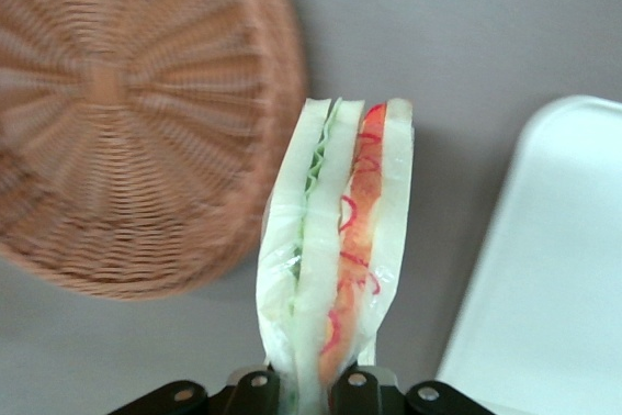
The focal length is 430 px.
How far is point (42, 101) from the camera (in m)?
0.305
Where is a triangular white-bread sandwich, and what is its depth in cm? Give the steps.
Pixel: (331, 250)
Opposite edges: (258, 272), (395, 289)
Size in pixels = sqrt((395 - 258)**2 + (289 - 272)**2) = 138 px
Real size ~ 4.4 cm
Distance = focal length * real size / size in pixels = 430 * 4.4 / 138 = 13.7 cm
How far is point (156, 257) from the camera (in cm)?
31.0
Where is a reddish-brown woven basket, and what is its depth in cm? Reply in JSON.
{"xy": [154, 80], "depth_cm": 28.6}
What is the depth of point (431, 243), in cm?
31.2
